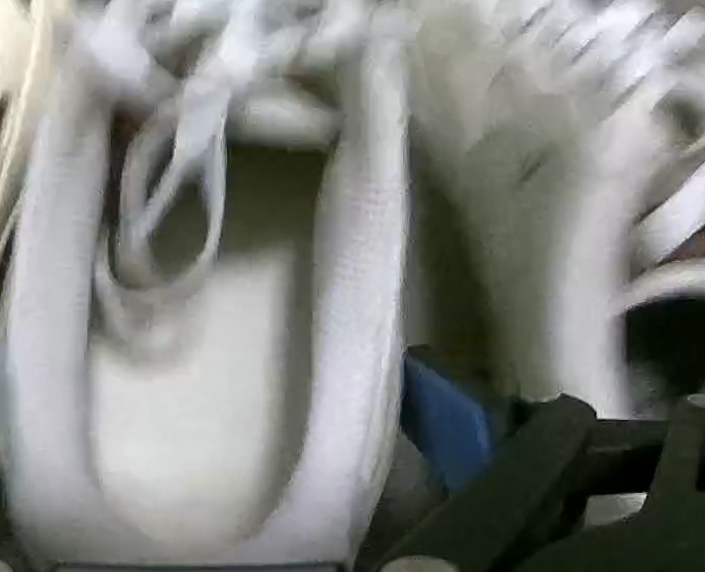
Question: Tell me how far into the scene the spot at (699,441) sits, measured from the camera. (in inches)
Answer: 3.3 in

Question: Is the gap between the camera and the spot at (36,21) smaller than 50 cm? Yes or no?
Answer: yes

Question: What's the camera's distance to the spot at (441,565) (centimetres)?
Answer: 6.7 cm

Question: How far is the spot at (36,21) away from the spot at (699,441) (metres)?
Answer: 0.247 m

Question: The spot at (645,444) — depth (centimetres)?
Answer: 8.7 cm

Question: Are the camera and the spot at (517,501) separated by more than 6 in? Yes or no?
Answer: no

